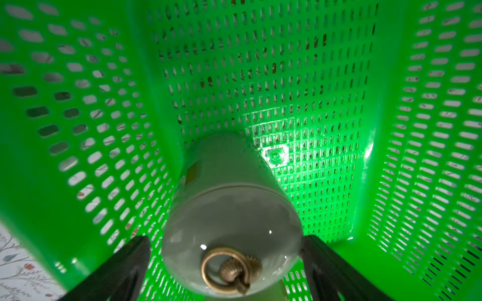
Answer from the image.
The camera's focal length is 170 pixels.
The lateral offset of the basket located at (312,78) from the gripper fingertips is 2.7 inches right.
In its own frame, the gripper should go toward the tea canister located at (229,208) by 0.0 inches left and 1.2 inches up.
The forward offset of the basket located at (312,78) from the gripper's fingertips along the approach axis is 3.4 inches.
